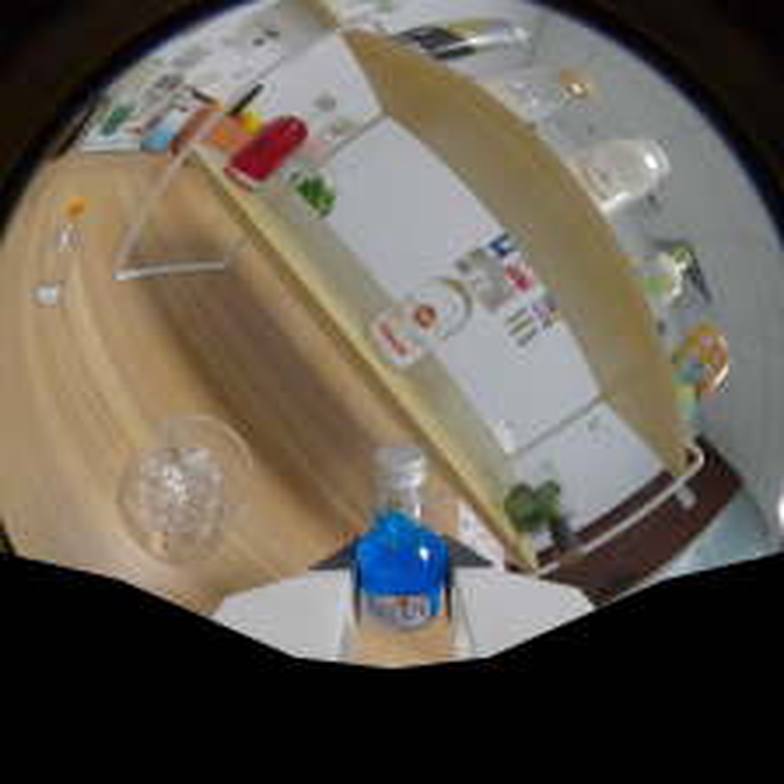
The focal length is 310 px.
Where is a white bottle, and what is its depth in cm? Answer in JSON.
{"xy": [435, 309], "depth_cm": 17.6}
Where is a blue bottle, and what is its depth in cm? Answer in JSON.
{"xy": [400, 561], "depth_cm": 9.3}
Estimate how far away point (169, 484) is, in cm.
13.1
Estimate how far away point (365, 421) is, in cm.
48.1
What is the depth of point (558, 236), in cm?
18.6
